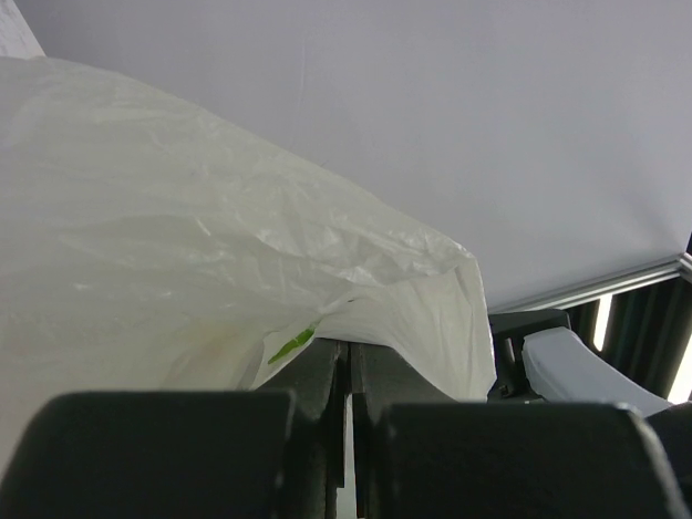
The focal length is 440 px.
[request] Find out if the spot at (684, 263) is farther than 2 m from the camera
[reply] No
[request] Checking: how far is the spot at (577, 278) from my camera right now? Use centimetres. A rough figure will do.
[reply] 87
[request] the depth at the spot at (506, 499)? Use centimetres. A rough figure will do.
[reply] 3
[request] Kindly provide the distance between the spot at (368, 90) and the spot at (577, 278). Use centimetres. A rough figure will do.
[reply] 58
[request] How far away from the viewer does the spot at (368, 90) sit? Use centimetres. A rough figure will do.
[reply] 60
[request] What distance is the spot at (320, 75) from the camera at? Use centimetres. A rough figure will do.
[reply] 58
